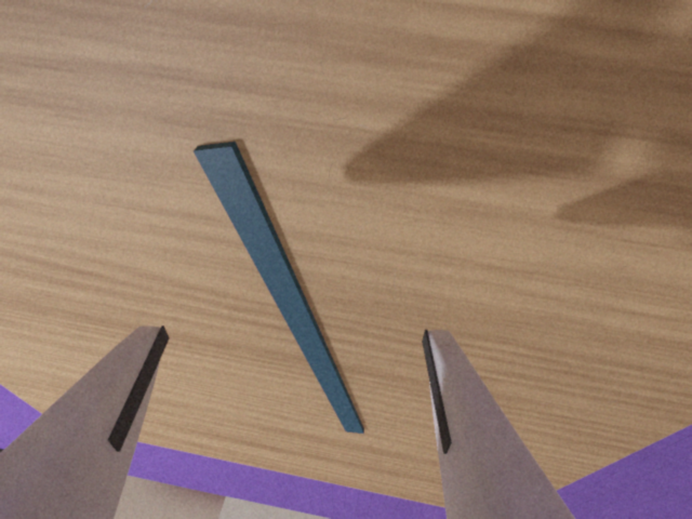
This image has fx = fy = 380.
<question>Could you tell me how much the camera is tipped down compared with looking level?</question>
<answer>42°.</answer>
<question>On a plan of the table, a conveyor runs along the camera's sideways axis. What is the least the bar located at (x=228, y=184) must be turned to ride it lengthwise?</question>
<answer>78°.</answer>
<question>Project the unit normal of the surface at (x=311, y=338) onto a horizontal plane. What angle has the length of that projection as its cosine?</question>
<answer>90°.</answer>
